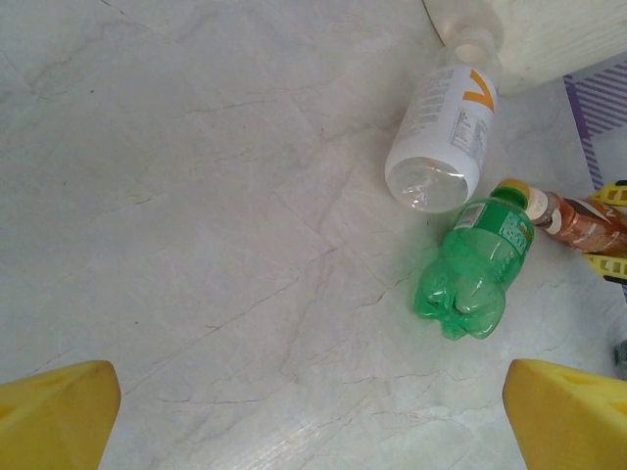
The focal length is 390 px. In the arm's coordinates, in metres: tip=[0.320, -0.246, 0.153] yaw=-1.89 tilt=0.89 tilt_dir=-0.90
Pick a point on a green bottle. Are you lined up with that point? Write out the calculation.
Green bottle: at (475, 269)
Spot straight below the gripper: (167, 358)
Error right in the picture ~ 0.191 m
Error up in the picture ~ 0.055 m
Picture right, in the arm's axes = (cos(yaw), sin(yaw)) = (cos(-1.89), sin(-1.89)) = (-0.314, -0.949)
Picture up, in the arm's axes = (-sin(yaw), cos(yaw)) = (0.949, -0.314)
Move = error right * picture right + error up * picture up = 0.191 * (-0.314, -0.949) + 0.055 * (0.949, -0.314) = (-0.008, -0.199) m
New position = tip + move = (0.320, -0.246) + (-0.008, -0.199) = (0.312, -0.445) m
Distance to move = sqrt((-0.008)**2 + (-0.199)**2) = 0.199 m
Lined up (within 0.02 m)? 0.199 >= 0.02, so no
